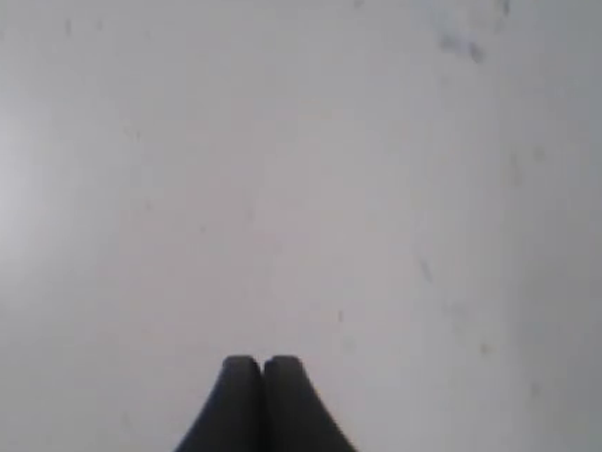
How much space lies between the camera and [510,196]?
19.9 centimetres

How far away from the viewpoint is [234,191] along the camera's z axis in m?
0.236

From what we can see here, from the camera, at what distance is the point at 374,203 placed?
0.215 m

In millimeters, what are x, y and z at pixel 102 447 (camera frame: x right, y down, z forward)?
(-74, 82, 254)

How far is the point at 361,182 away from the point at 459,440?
0.265 feet

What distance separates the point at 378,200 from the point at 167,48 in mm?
100

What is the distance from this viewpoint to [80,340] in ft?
0.856

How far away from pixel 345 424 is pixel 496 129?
0.328 ft

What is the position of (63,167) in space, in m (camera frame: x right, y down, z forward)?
(-0.094, -0.023, 0.269)

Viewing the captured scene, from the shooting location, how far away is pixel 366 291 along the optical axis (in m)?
0.215

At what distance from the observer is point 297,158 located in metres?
0.227

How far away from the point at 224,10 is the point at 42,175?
0.101 meters

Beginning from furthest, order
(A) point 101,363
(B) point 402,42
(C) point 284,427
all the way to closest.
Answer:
(A) point 101,363
(B) point 402,42
(C) point 284,427

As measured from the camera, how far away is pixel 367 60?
21.9cm

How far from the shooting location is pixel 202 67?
0.244 meters

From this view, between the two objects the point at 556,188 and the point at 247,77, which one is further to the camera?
the point at 247,77

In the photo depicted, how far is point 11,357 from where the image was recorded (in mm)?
273

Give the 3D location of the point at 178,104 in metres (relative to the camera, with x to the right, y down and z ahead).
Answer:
(-0.044, -0.044, 0.247)

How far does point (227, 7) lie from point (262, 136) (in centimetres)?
4.9

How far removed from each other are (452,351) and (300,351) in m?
0.048

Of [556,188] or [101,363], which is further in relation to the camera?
[101,363]

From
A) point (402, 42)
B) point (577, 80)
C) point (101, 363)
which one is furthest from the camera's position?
point (101, 363)
